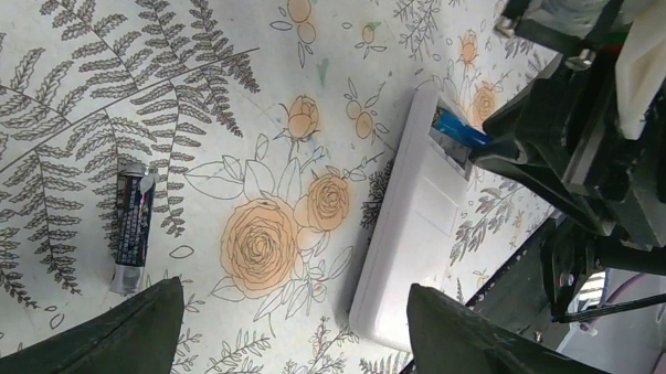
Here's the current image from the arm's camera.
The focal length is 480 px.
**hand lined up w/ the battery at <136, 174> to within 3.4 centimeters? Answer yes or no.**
No

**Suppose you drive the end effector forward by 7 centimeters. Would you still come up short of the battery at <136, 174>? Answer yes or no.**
No

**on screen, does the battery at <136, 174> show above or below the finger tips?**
Above

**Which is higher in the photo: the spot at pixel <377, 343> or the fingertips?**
The fingertips

